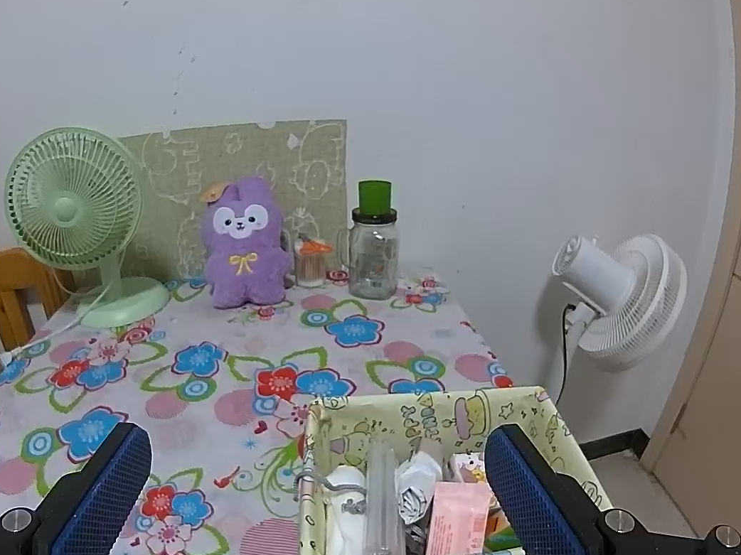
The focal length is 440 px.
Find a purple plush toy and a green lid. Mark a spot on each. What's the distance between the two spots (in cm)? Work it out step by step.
Purple plush toy: at (247, 264), depth ≈ 69.3 cm
Green lid: at (373, 190), depth ≈ 65.6 cm
Gap in the image plane ≈ 22.8 cm
Depth gap = 69.3 − 65.6 = 3.7 cm
Total distance = √(gap in the image plane² + depth gap²) = √(22.8² + 3.7²) = 23.1 cm
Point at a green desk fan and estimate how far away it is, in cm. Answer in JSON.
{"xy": [72, 200], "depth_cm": 52.8}
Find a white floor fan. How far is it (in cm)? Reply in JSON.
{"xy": [630, 290], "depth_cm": 68.1}
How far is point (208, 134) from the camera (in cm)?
72.7
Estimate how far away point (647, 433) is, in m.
1.151
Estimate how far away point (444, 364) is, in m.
0.542
